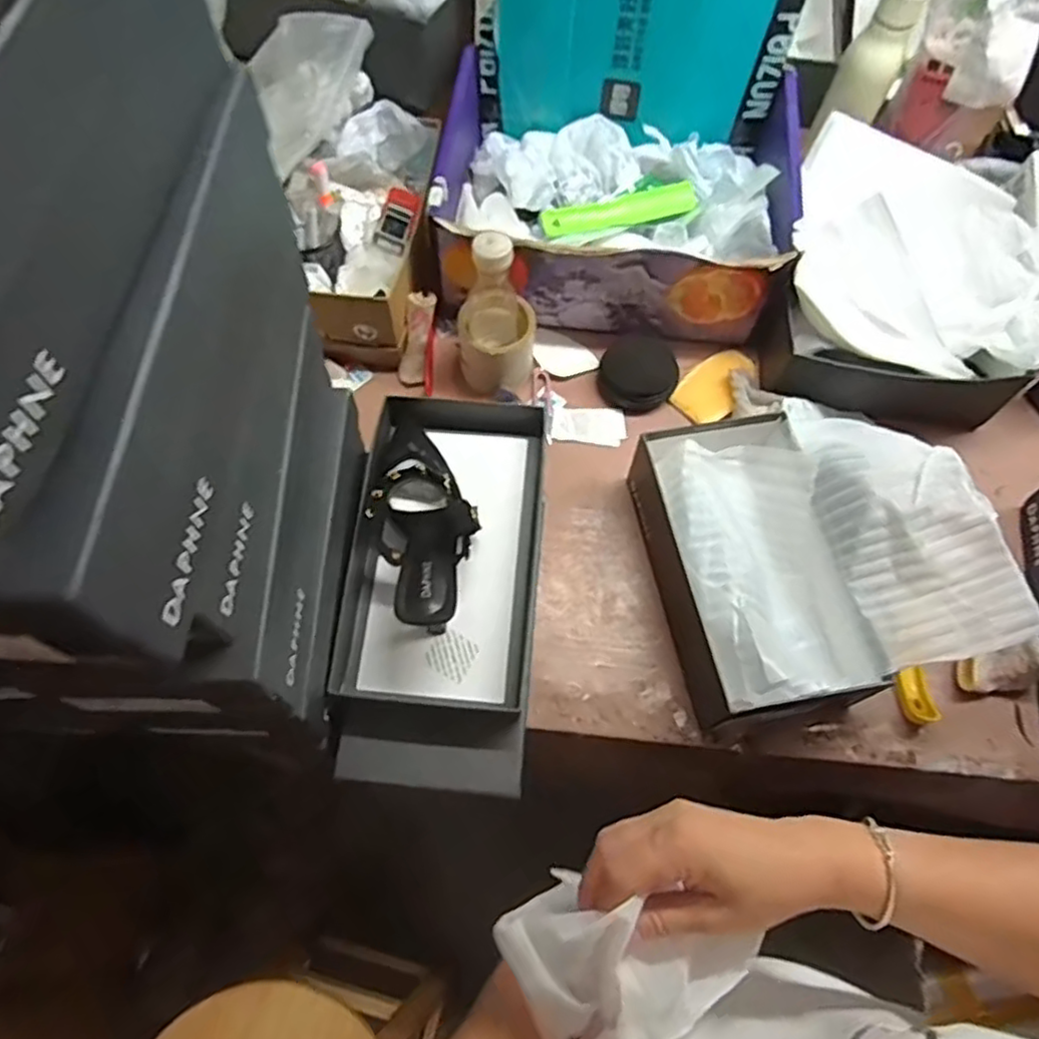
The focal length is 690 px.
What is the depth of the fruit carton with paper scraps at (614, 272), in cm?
84.3
